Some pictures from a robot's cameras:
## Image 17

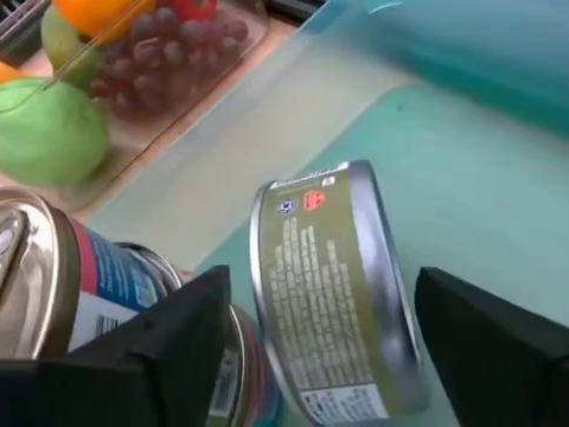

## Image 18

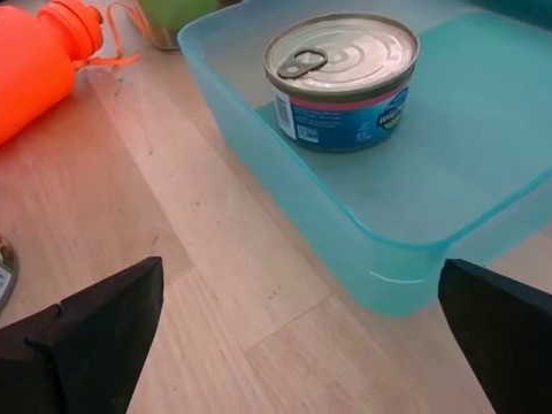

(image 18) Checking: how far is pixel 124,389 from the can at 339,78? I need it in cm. 17.2
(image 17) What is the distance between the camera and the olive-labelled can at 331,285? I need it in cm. 9.5
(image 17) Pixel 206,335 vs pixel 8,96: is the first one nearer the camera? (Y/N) Y
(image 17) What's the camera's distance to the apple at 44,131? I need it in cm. 25.2
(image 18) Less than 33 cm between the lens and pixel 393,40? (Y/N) Y
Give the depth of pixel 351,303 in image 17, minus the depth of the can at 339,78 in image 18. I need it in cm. -10.4
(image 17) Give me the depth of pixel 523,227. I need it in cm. 15.9
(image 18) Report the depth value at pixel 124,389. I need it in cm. 8.2
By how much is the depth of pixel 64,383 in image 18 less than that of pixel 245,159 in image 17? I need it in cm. 19.0
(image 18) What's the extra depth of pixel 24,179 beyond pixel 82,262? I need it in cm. 5.3
